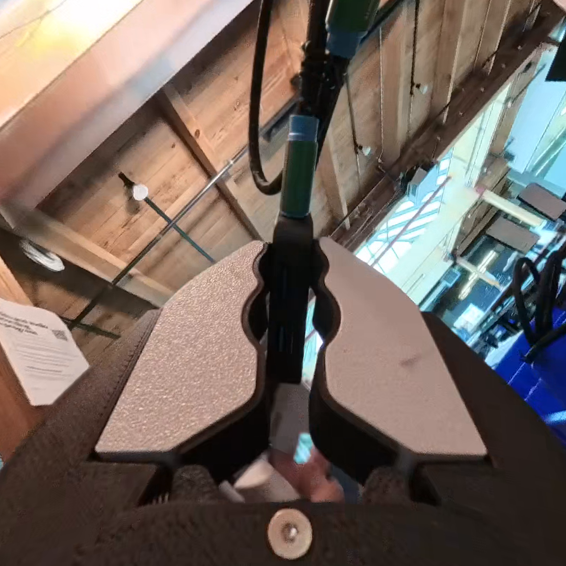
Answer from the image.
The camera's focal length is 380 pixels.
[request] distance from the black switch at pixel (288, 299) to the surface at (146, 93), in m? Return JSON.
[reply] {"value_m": 1.76}
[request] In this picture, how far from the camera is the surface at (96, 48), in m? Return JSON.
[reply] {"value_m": 1.75}
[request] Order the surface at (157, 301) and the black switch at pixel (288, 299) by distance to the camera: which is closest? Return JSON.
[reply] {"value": "black switch at pixel (288, 299)"}
